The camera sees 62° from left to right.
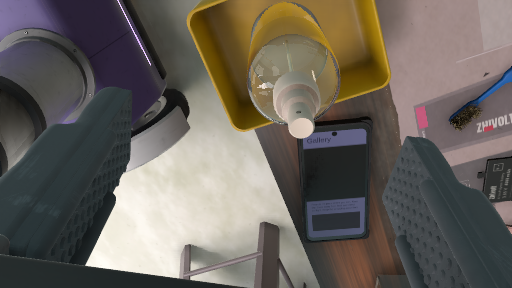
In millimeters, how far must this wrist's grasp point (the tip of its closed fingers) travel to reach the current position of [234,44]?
284

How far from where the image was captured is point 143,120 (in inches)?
43.02

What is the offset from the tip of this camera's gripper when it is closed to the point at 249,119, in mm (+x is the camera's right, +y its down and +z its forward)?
(-10, -25, 261)

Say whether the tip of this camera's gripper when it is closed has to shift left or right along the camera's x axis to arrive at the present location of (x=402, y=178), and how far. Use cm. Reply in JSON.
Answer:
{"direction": "right", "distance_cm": 4.7}

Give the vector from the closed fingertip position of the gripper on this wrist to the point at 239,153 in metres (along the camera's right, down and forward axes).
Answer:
(-0.056, 0.029, 1.220)

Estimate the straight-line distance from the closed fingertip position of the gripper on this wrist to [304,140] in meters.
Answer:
0.314

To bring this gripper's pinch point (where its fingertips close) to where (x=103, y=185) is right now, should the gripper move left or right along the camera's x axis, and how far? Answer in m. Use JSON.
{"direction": "left", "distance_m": 0.048}

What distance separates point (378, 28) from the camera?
0.353 m

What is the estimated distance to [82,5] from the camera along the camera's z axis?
2.813 ft

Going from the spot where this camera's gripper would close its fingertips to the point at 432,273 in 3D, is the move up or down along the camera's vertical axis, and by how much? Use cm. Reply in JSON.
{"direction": "down", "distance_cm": 3.4}

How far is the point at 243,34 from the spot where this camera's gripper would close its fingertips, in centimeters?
28.2

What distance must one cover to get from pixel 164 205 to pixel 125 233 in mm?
201

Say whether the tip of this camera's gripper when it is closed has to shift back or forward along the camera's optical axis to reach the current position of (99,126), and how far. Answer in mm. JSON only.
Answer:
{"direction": "back", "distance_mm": 34}

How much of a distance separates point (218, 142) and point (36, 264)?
1293 millimetres

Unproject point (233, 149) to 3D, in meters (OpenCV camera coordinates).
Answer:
(-0.072, 0.018, 1.366)

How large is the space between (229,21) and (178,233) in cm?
124.4

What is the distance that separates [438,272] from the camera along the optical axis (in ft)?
0.373

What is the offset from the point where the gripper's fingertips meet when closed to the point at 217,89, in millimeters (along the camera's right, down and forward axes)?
(-38, -50, 228)

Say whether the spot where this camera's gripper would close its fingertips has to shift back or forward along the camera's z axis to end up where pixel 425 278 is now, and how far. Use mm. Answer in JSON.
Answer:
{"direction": "back", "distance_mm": 34}

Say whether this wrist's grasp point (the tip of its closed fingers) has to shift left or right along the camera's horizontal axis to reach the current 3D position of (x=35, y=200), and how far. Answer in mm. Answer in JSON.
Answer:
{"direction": "left", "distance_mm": 49}
